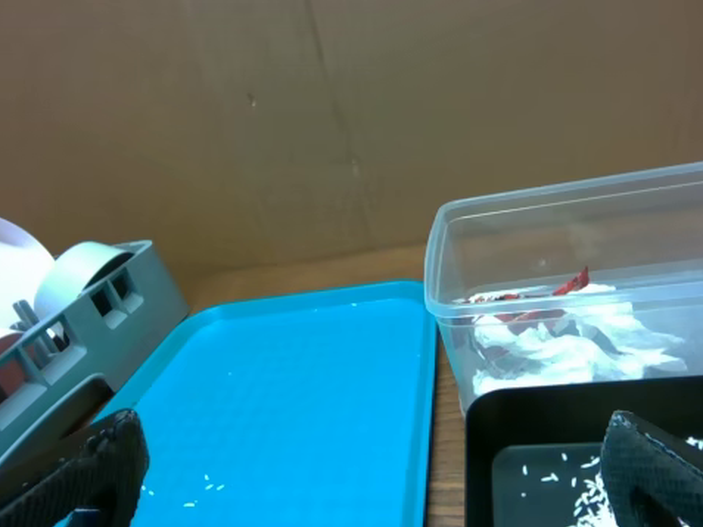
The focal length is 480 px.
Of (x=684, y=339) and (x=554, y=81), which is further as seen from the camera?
(x=554, y=81)

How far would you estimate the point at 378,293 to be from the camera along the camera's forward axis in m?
0.521

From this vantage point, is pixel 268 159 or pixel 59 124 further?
pixel 59 124

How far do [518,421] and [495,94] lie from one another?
1.205 feet

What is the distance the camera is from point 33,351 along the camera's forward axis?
1.410ft

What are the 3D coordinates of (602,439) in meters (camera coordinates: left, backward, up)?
(-0.155, -0.288, -0.109)

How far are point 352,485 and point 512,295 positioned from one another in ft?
0.779

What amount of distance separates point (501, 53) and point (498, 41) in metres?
0.012

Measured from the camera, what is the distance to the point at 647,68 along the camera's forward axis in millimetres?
477

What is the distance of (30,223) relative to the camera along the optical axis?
76.9 centimetres

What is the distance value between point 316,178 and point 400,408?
0.345 meters

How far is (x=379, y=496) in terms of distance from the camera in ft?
0.982

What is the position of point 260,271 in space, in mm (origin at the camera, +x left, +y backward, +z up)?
(129, -688, -11)

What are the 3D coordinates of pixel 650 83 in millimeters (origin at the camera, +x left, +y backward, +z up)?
(-313, -482, 189)

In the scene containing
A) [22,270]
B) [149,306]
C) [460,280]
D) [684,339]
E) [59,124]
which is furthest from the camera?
[59,124]

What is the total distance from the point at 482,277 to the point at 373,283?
0.485 ft

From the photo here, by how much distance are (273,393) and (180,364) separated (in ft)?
0.462

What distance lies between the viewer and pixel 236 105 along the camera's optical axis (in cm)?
59.3

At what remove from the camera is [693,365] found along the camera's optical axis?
0.889 ft

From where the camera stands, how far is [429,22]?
50.0 centimetres

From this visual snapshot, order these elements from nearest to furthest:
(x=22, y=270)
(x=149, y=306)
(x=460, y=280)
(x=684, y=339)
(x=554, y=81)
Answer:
(x=684, y=339) < (x=460, y=280) < (x=554, y=81) < (x=149, y=306) < (x=22, y=270)

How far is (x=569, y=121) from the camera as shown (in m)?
0.518

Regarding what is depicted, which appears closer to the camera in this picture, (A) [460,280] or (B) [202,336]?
(A) [460,280]
